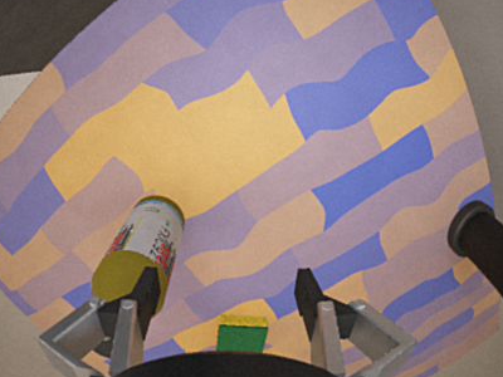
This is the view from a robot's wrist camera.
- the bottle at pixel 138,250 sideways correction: Left 3in.
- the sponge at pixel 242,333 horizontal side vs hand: Right.
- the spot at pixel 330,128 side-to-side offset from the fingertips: Right 4in.
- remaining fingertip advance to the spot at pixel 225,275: 8in.
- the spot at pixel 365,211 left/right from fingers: Right 7in.
